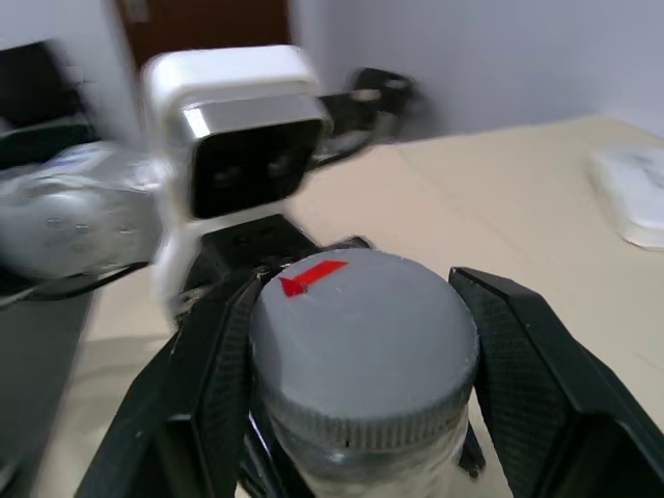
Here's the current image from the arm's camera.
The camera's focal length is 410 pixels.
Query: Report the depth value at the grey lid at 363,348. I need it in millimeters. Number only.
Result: 76
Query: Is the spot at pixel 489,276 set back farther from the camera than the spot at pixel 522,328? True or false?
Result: true
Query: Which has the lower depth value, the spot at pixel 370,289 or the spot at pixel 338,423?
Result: spot at pixel 338,423
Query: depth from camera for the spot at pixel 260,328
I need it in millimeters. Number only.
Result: 85
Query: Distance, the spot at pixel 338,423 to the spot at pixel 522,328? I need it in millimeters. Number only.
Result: 35
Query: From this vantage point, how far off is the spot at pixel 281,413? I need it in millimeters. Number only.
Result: 74
